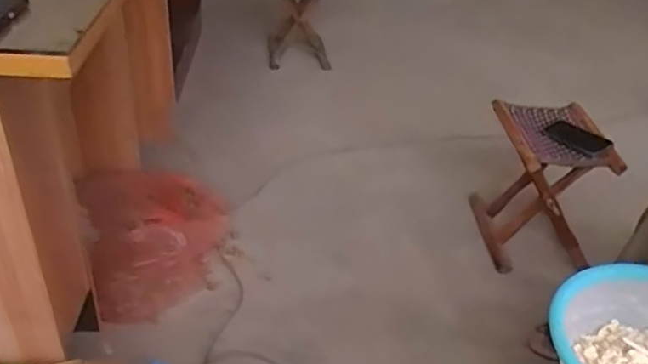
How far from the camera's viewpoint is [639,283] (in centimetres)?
107.6

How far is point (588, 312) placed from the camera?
1.05 meters

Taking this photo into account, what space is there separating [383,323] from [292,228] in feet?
1.55

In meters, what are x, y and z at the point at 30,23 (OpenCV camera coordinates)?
(-0.403, -0.217, 0.884)

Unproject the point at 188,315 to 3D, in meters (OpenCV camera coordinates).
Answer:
(-0.330, 0.327, 1.513)

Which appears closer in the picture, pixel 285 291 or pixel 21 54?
pixel 21 54

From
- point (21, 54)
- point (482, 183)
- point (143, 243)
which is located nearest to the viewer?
point (21, 54)

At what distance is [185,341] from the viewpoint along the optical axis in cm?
144.9

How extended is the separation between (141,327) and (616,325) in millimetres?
1052

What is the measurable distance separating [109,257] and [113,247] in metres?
0.03

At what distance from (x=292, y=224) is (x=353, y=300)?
0.40 metres

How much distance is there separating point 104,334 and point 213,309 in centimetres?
26.9

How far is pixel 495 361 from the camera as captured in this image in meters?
1.40

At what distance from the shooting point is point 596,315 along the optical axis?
1.06 m

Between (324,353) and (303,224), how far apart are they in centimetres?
51.2

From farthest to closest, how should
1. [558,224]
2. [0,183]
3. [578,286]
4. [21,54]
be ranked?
1. [558,224]
2. [578,286]
3. [0,183]
4. [21,54]

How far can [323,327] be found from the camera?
4.794 feet

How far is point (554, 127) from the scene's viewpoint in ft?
5.63

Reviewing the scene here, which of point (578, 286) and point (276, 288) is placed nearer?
point (578, 286)

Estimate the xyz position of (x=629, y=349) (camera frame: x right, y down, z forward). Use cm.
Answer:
(51.1, 27.9, 101.0)

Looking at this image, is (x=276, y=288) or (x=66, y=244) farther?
(x=276, y=288)

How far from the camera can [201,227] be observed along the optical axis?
1.65 m

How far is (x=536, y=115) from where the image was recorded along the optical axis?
185.0cm
